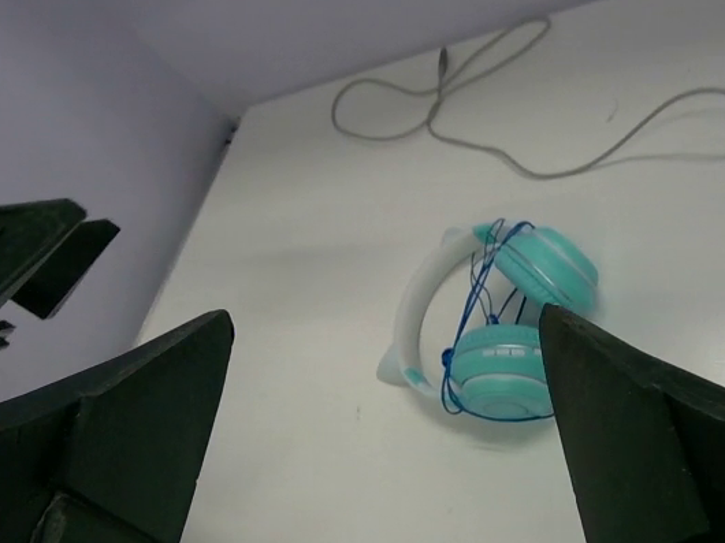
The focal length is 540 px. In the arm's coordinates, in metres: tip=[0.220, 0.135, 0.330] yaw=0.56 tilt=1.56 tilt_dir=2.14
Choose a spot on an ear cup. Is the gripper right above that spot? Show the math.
Ear cup: at (499, 378)
Spot straight below the gripper: (643, 531)
Error right in the picture: about -0.058 m
Error up in the picture: about 0.095 m
Picture right, in the arm's axes = (cos(yaw), sin(yaw)) = (cos(0.56), sin(0.56)) = (0.847, 0.531)
Picture up, in the arm's axes = (-sin(yaw), cos(yaw)) = (-0.531, 0.847)
Move = error right * picture right + error up * picture up = -0.058 * (0.847, 0.531) + 0.095 * (-0.531, 0.847) = (-0.100, 0.050) m
Target = tip + move = (0.220, 0.135) + (-0.100, 0.050) = (0.120, 0.185) m
Length of the move = sqrt((-0.100)^2 + 0.050^2) = 0.112 m
Lined up (within 0.02 m)? 0.112 >= 0.02, so no
